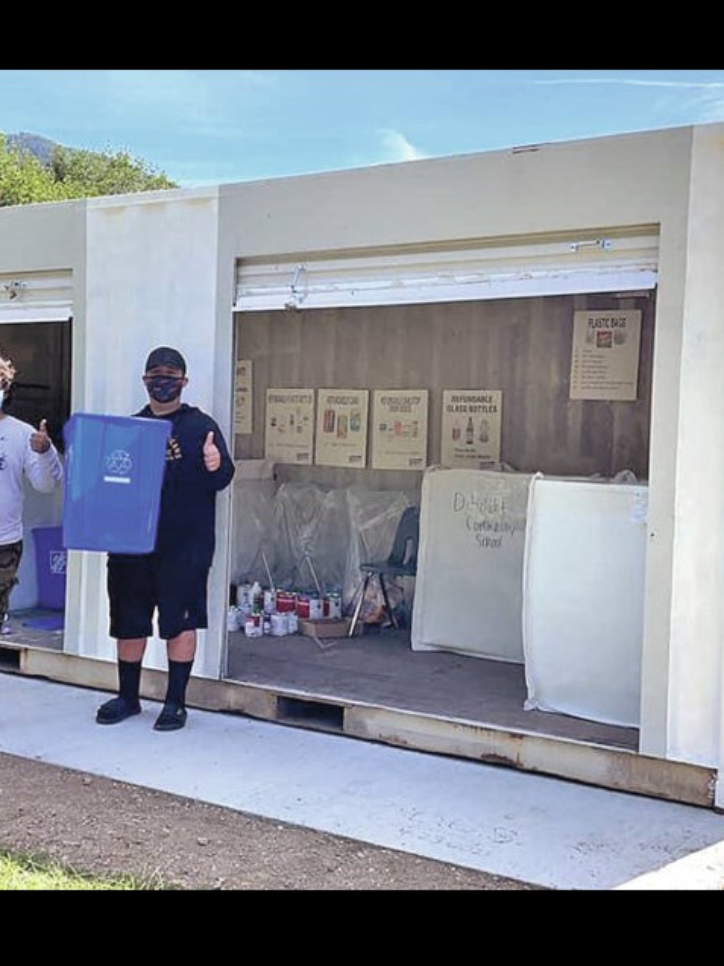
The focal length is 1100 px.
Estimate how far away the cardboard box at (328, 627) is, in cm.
732.8
